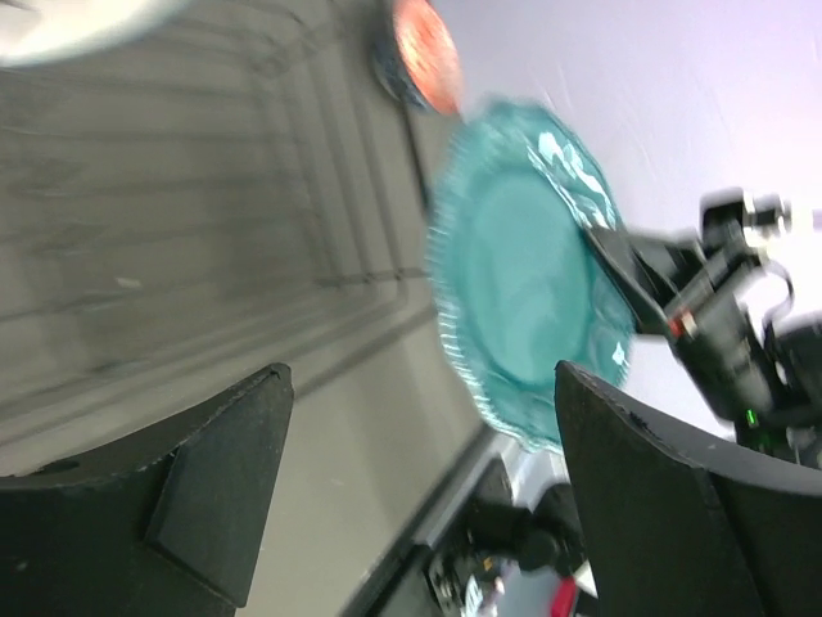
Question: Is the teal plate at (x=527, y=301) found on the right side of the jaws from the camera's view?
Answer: yes

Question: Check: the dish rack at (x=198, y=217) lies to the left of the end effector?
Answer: yes

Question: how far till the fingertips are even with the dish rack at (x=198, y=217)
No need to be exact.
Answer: 7 in

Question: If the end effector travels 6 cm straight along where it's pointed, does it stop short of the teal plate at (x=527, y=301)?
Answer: yes

